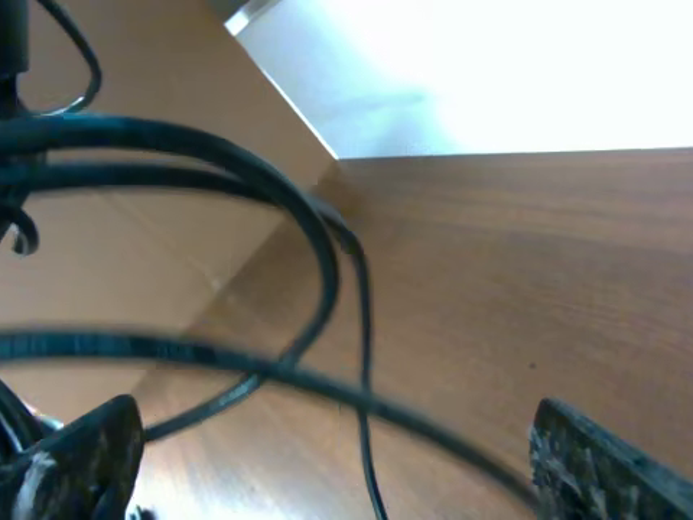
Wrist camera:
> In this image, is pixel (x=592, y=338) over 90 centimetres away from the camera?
no
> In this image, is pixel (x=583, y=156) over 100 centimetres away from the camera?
no
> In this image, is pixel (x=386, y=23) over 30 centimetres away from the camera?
yes
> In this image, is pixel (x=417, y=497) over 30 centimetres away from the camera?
yes
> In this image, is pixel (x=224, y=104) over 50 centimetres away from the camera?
yes
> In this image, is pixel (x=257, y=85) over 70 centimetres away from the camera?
yes
